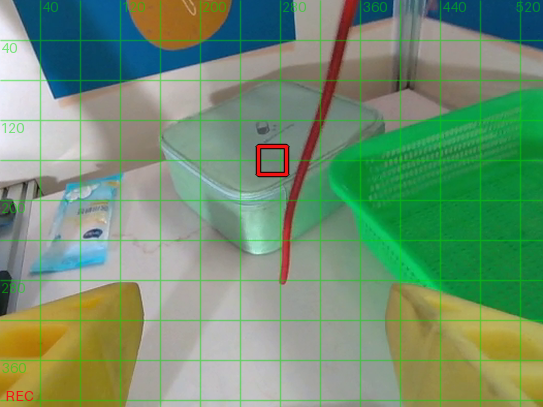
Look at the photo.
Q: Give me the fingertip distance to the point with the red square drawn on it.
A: About 39.2 cm from the point with the red square drawn on it.
